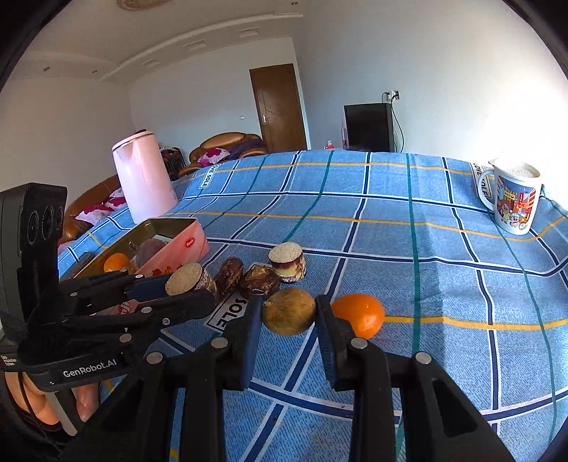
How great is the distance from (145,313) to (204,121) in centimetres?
447.1

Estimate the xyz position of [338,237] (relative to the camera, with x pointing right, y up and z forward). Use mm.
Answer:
(64, 8, 262)

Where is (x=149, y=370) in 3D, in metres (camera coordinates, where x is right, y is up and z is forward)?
(-0.048, -0.043, 0.055)

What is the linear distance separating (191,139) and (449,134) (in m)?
4.205

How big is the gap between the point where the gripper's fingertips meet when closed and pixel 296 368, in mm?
50

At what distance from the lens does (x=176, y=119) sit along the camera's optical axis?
3371mm

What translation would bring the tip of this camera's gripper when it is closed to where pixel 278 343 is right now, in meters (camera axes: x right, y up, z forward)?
(-0.007, -0.040, 0.028)

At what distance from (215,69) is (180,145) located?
1.695 meters

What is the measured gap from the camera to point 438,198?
29.5 centimetres

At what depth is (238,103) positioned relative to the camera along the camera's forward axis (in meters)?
3.522

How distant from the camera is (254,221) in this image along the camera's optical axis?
333 millimetres

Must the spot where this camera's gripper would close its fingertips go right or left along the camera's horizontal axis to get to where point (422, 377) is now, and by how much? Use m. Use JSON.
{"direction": "right", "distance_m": 0.045}

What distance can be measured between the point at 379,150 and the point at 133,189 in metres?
1.633

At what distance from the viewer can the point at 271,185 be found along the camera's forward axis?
42.9 cm

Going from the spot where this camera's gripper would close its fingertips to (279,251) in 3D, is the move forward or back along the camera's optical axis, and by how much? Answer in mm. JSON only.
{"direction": "forward", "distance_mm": 82}

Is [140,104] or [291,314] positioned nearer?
[291,314]

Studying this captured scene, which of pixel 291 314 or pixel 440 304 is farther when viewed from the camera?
pixel 440 304

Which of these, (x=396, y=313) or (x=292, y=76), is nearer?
(x=396, y=313)

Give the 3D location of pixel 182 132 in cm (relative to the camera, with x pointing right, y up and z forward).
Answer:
(-205.1, 220.8, 354.1)

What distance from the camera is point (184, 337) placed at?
16.9 cm

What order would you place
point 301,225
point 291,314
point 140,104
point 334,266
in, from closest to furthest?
1. point 291,314
2. point 334,266
3. point 301,225
4. point 140,104

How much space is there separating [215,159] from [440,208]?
11.492 feet

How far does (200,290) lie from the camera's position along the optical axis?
13.2cm

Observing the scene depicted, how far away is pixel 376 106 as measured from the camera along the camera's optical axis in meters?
1.280

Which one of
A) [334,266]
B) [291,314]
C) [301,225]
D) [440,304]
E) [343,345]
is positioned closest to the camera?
[343,345]

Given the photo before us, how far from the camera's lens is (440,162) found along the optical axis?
0.312 meters

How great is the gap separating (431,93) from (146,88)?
15.579ft
